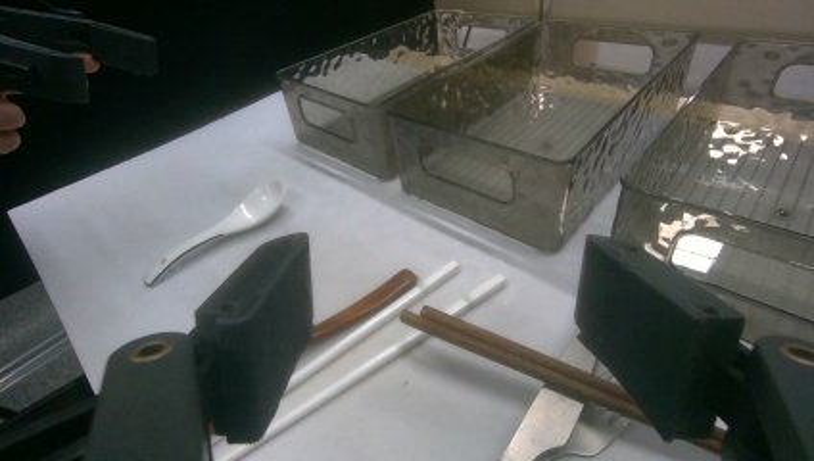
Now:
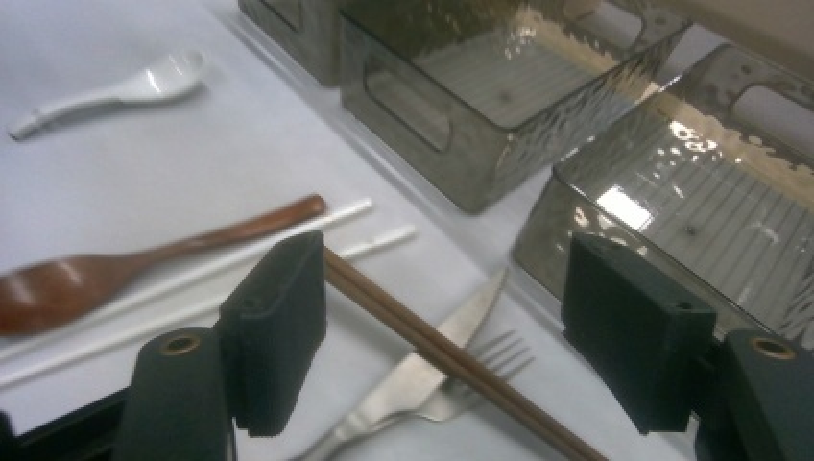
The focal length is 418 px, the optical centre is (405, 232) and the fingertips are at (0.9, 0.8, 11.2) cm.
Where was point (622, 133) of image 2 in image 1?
[673, 142]
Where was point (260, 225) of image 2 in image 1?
[363, 307]
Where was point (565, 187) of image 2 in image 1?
[639, 194]
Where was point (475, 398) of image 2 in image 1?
[621, 423]
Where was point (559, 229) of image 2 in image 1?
[648, 236]
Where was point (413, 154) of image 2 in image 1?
[481, 213]
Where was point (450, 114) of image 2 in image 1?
[508, 165]
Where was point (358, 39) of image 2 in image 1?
[408, 130]
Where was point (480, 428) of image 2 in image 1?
[637, 455]
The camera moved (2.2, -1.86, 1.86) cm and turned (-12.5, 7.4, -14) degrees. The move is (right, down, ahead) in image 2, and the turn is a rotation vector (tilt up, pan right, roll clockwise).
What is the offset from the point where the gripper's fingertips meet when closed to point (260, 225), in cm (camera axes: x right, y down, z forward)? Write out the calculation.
In image 1: (363, 307)
Lens distortion: small
Without the rotation = (363, 307) rotated by (12.5, -7.4, 14) degrees = (303, 197)
Shift in x = 303 - 260 = 43 px
Pixels from centre = 303 - 405 = -102 px
Depth = (focal length * move right - pixels from centre * move ahead) / shift = (418 * 2.2 - (-102) * 1.86) / 43 = (919.6 - (-189.72)) / 43 = 1109.32 / 43 = 25.8 cm
Right of the camera = (x - centre x) * depth / focal length = (260 - 405) * 25.8 / 418 = -8.9 cm
Down from the camera = (y - centre y) * depth / focal length = (225 - 232) * 25.8 / 418 = -0.4 cm
From the fingertips = (right, down, depth) - fingertips = (-8.9, -0.4, 25.8) - (0.9, 0.8, 11.2) = (-9.8, -1.2, 14.6) cm
Would the fingertips close on that exact spot? no
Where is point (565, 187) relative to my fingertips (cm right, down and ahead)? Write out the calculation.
In image 1: (639, 194)
Lens distortion: small
Without the rotation = (639, 194) rotated by (12.5, -7.4, 14) degrees = (591, 156)
Shift in y = 156 - 187 = -31 px
Pixels from centre = 156 - 232 = -76 px
Depth = (focal length * move down - pixels from centre * move ahead) / shift = (418 * (-1.86) - (-76) * 1.86) / (-31) = (-777.48 - (-141.36)) / (-31) = -636.12 / (-31) = 20.5 cm
Right of the camera = (x - centre x) * depth / focal length = (565 - 405) * 20.5 / 418 = 7.8 cm
Down from the camera = (y - centre y) * depth / focal length = (187 - 232) * 20.5 / 418 = -2.2 cm
From the fingertips = (right, down, depth) - fingertips = (7.8, -2.2, 20.5) - (0.9, 0.8, 11.2) = (6.9, -3.0, 9.3) cm
Would the fingertips close on that exact spot? no
